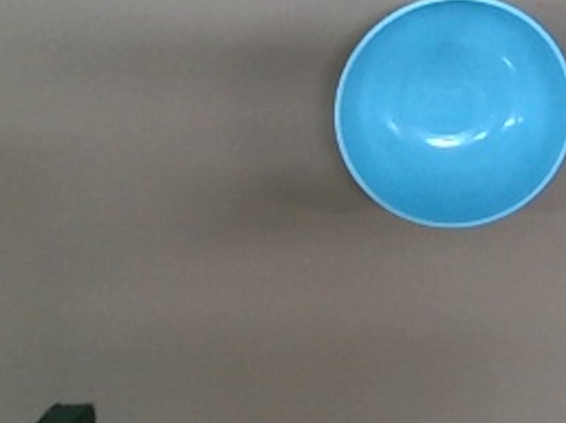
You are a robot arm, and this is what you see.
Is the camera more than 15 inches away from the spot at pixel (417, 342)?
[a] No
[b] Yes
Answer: b
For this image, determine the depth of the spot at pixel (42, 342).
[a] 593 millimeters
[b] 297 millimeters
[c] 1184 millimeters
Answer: a
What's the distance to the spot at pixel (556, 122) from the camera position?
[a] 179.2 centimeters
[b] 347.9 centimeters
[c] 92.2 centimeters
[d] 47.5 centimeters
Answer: d
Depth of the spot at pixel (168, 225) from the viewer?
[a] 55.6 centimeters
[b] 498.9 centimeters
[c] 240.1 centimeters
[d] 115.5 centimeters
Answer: a
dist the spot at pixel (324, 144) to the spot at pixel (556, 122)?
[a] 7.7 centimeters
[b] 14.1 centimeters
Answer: b
